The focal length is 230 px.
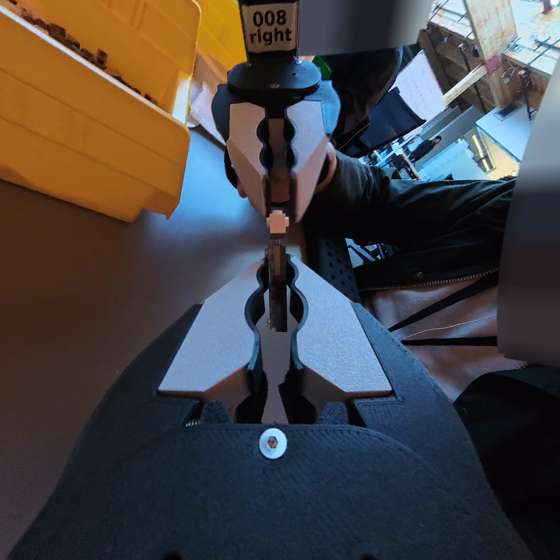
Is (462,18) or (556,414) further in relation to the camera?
(462,18)

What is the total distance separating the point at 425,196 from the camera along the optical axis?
39.4 cm

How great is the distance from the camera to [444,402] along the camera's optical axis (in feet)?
0.200

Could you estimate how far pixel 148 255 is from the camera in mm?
185

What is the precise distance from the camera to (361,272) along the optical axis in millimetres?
467

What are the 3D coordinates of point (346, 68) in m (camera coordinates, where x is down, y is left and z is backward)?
(-0.780, -0.244, -0.864)

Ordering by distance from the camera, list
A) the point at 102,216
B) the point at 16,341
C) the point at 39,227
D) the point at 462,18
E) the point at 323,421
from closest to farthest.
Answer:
1. the point at 323,421
2. the point at 16,341
3. the point at 39,227
4. the point at 102,216
5. the point at 462,18

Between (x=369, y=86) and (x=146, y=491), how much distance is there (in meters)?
1.168

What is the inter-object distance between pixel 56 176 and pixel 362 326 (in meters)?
0.192

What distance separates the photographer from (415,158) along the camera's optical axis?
186.61 inches

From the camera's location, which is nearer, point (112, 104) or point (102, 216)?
point (112, 104)

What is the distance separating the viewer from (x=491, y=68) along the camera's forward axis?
4.565 m

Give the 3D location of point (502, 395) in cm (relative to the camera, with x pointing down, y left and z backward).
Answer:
(12.4, -23.9, -25.2)

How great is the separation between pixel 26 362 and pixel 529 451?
1.302 feet

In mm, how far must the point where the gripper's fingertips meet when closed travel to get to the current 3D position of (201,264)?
96

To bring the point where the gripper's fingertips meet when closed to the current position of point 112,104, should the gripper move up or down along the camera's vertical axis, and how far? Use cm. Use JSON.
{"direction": "up", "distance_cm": 6.6}

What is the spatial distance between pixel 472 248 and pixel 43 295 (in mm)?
459

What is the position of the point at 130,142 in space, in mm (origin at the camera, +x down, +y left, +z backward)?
(-73, 80, -125)

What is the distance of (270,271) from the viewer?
121mm

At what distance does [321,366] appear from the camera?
0.070 metres

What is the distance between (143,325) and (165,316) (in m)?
0.016

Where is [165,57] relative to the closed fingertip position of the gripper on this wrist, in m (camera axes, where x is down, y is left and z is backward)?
(-0.216, 0.118, -0.090)

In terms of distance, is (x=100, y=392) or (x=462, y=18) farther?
(x=462, y=18)

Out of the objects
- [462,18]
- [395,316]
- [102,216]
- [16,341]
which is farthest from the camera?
[462,18]

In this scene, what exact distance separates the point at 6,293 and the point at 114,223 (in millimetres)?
77

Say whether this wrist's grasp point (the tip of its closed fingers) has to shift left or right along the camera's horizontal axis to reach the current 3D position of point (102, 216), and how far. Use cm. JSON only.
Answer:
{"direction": "left", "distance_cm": 13.2}

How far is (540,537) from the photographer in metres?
0.197
